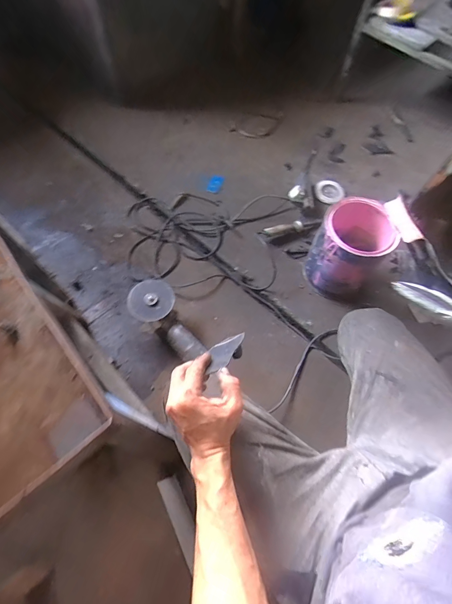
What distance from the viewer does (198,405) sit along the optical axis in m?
0.381

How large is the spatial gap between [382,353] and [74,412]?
0.492 metres

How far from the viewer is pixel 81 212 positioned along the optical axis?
3.109 feet

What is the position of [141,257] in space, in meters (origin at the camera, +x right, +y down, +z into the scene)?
(-0.235, -0.123, 0.905)

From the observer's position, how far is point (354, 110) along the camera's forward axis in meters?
1.093

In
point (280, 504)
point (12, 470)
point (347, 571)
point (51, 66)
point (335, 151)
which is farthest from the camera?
point (51, 66)

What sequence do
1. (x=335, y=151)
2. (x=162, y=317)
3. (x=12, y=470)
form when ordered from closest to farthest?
(x=12, y=470) < (x=162, y=317) < (x=335, y=151)

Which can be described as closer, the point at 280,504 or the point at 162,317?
the point at 280,504

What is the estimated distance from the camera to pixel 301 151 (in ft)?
3.375

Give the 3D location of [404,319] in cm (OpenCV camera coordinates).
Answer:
(45.1, 4.3, 82.0)

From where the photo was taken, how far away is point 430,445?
1.512 ft

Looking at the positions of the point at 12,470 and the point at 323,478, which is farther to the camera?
the point at 323,478

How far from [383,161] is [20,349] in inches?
43.35

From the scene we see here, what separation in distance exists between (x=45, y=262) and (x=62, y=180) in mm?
294

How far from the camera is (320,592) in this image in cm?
36.7

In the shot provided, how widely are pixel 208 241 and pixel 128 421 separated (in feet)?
1.839

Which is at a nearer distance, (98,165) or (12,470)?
(12,470)

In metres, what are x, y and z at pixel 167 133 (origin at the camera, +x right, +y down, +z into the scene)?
(-0.191, -0.547, 1.054)

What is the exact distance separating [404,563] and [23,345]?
16.16 inches

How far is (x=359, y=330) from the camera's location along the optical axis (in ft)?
2.047

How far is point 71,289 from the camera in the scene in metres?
0.843

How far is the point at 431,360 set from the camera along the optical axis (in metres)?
0.544

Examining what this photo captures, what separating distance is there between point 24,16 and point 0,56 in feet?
0.690
